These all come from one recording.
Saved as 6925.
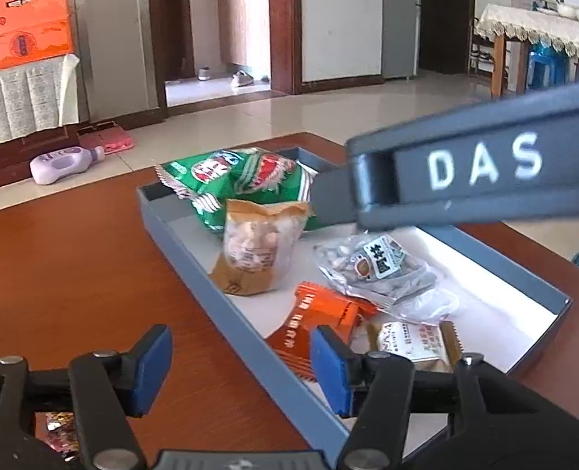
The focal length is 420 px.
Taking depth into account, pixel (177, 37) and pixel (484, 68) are 3.00 m apart.
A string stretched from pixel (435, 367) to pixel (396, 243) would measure 0.14 m.
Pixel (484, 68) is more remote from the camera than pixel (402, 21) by 0.73 m.
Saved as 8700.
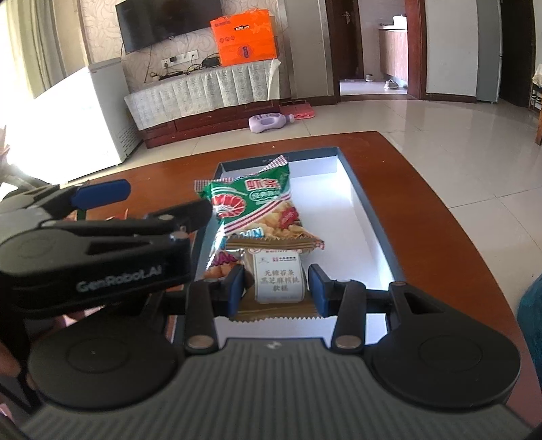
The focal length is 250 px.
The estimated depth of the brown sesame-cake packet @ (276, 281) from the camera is 0.12 m.
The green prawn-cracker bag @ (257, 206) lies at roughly 0.20 m from the camera.
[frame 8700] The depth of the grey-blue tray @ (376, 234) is 0.21 m.
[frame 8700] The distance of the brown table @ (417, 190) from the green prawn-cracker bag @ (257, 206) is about 0.23 m.
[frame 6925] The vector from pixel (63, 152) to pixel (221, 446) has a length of 1.71 m.
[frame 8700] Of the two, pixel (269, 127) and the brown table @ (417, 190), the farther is pixel (269, 127).
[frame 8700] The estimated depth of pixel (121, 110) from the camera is 1.65 m.
